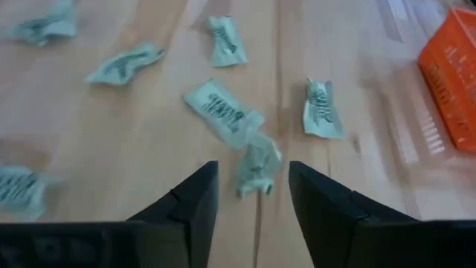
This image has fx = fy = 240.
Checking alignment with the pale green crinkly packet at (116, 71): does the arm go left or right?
left

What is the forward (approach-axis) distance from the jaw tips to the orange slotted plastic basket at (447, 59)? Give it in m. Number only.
0.160

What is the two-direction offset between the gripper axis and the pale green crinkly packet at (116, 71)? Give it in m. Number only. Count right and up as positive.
[-0.098, +0.036]

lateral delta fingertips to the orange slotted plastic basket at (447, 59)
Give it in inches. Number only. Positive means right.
+8.0

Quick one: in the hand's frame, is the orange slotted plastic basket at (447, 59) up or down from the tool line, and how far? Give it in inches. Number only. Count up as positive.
+1.6

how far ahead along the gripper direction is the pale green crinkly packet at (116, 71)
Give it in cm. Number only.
8.2

